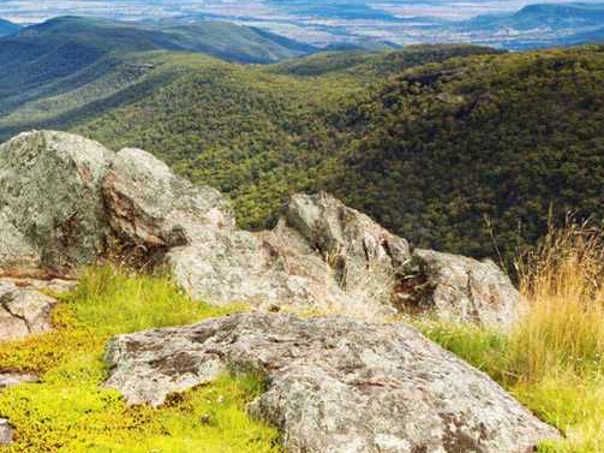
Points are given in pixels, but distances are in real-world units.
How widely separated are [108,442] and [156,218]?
10.9 meters

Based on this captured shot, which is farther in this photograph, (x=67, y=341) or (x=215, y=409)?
(x=67, y=341)

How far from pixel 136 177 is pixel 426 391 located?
503 inches

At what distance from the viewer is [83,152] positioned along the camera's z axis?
709 inches

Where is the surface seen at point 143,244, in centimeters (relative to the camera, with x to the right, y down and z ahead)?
(-422, 48, 1653)

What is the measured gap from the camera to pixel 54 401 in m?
7.79

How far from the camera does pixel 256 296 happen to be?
1434 cm

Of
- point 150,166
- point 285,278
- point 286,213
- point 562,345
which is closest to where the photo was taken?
point 562,345

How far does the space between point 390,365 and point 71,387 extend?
4.28 metres

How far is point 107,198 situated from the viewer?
17024 millimetres

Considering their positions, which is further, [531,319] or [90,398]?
[531,319]

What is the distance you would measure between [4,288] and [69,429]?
5577 mm

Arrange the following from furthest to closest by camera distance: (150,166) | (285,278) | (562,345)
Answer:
(150,166), (285,278), (562,345)

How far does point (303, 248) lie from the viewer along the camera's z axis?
23528 millimetres

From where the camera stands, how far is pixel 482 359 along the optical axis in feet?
34.0

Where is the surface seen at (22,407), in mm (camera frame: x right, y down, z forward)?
(-3520, 2291, 7696)

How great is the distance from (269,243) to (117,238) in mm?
5087

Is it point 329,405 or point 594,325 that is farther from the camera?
point 594,325

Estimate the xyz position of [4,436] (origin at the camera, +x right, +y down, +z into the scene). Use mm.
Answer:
(-3505, 2483, 7182)

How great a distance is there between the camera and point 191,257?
14.3 metres

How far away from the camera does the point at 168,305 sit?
1212 cm

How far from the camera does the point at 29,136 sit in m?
18.5

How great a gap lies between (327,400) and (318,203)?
63.2 feet
